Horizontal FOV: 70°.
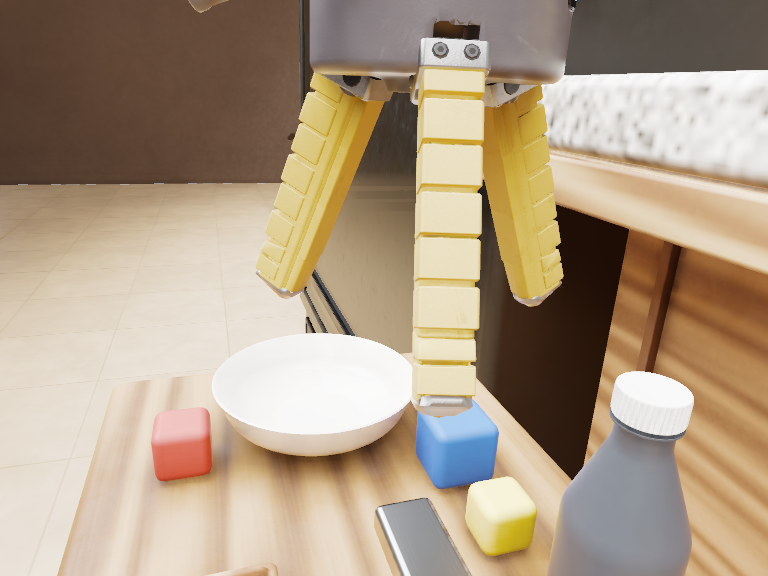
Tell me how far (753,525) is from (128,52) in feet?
22.18

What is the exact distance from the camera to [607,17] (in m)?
0.78

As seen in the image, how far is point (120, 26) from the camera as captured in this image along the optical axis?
580.1 centimetres

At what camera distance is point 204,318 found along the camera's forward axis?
2762 mm

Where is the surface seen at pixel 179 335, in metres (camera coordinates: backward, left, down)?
(-2.563, 0.956, 0.222)

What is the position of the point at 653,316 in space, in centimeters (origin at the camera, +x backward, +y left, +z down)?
(-72.7, -35.7, 3.8)

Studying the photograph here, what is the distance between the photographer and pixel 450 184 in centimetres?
15.1

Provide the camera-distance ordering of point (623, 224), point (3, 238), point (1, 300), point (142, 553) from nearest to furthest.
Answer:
point (142, 553)
point (623, 224)
point (1, 300)
point (3, 238)

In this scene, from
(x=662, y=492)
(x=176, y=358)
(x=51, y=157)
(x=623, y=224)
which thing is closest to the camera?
(x=662, y=492)

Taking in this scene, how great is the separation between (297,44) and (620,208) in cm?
660.6

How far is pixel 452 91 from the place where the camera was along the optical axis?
0.15 metres

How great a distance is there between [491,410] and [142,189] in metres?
6.26

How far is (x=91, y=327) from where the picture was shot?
8.556 ft

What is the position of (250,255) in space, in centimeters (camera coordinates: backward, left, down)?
(-383.0, 93.2, -22.7)

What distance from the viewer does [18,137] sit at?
19.224ft

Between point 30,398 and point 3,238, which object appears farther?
point 3,238

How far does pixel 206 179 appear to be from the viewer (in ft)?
21.52

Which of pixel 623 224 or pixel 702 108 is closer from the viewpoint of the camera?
pixel 702 108

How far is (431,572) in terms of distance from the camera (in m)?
0.18

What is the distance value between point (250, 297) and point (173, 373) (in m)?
0.90

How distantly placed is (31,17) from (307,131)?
6.94m

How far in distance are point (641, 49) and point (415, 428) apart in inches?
26.35

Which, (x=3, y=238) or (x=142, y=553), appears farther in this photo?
(x=3, y=238)
